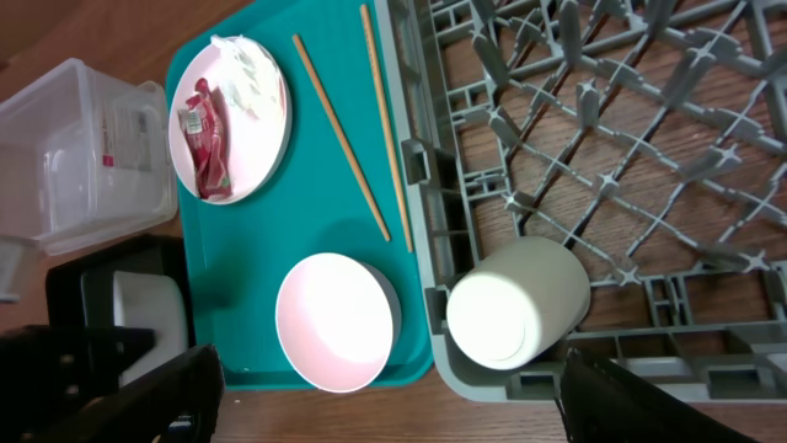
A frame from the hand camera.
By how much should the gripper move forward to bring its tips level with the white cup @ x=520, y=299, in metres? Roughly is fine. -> About 0.10m.
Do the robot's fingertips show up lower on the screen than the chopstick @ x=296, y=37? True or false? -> True.
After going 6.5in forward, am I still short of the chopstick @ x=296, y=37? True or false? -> True.
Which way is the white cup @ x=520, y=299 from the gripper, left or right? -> Easy: right.
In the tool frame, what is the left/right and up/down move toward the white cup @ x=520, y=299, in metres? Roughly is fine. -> To line the gripper up with the white cup @ x=520, y=299 in its own frame, it should move 0.07m to the right and 0.05m down.
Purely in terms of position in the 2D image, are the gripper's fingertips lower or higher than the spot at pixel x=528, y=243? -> In the 2D image, the gripper's fingertips appear lower than the spot at pixel x=528, y=243.
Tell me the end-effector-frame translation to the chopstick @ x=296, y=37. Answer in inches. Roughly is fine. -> The gripper should go 4in to the left, 3in up and 15in forward.
